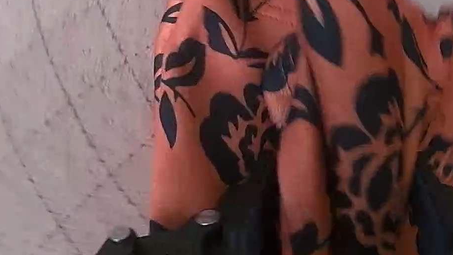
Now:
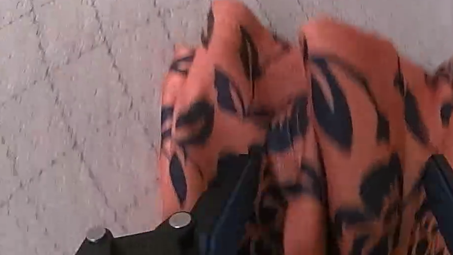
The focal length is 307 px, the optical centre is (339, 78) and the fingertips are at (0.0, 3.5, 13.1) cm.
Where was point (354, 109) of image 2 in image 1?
[343, 20]
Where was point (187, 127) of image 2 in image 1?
[177, 68]
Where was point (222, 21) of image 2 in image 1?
out of view
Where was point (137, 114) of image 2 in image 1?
[131, 69]
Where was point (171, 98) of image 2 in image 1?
[162, 47]
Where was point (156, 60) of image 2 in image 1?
[149, 18]
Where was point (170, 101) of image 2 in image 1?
[161, 49]
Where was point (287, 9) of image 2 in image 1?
out of view
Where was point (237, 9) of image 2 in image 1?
out of view
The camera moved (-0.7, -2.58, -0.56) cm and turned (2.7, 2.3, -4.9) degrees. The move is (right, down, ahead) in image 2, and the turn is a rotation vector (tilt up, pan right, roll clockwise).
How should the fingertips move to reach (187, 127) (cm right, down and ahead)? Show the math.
Same point in image 1: (177, 68)
Lens distortion: too large to triangulate
Depth by eye ≈ 11.2 cm
Right of the camera ≈ -6.1 cm
Down from the camera ≈ 2.0 cm
From the fingertips = (right, down, depth) − fingertips = (-6.1, 2.0, 11.2) − (0.0, 3.5, 13.1) = (-6.1, -1.5, -1.9) cm
Between the fingers? no
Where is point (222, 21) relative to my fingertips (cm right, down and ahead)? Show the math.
Same point in image 1: out of view, so can't triangulate
Depth by eye ≈ 13.6 cm
Right of the camera ≈ -5.5 cm
Down from the camera ≈ -2.7 cm
From the fingertips = (right, down, depth) − fingertips = (-5.5, -2.7, 13.6) − (0.0, 3.5, 13.1) = (-5.5, -6.2, 0.5) cm
Between the fingers? no
